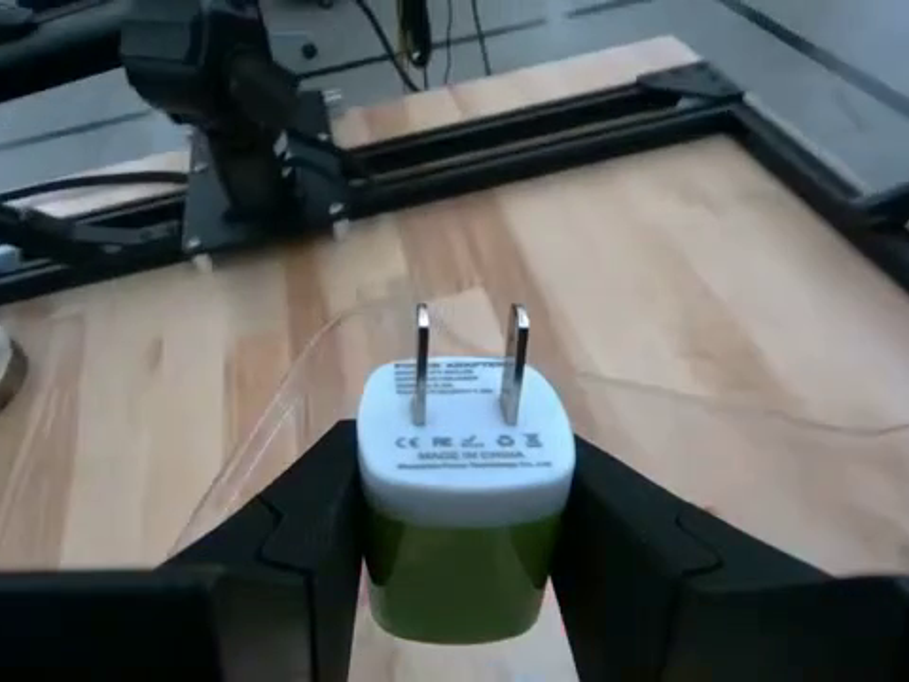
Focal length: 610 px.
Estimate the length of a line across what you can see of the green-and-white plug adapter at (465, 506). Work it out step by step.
Physical span: about 4.5 cm
Edges: (465, 357), (465, 645)
Span in pixels = 645 - 357 = 288 px
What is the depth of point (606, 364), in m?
0.351
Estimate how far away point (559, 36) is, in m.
2.585
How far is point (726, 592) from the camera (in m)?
0.053
